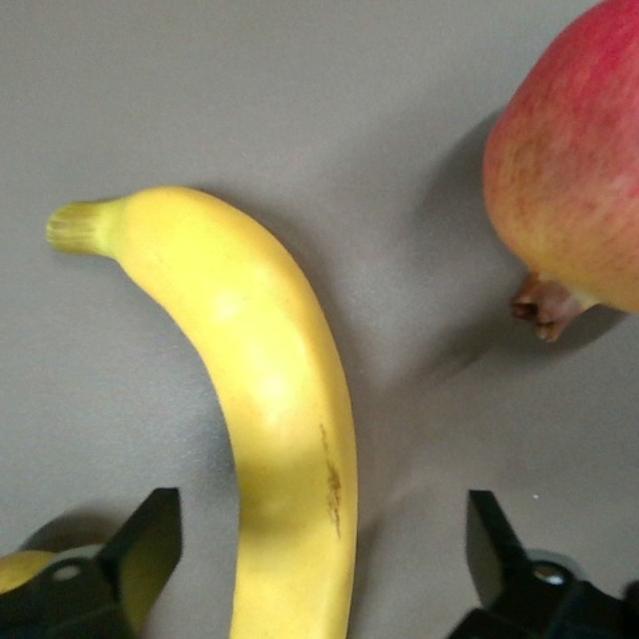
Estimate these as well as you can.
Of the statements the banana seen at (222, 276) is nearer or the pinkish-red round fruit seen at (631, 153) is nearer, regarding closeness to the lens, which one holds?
the pinkish-red round fruit is nearer
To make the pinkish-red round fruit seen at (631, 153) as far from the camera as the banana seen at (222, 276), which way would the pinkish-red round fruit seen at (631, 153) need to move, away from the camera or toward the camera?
away from the camera
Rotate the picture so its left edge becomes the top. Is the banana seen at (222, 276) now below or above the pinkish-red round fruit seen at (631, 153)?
above
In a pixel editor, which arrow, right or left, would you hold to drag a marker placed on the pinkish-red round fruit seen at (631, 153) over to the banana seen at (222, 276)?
left
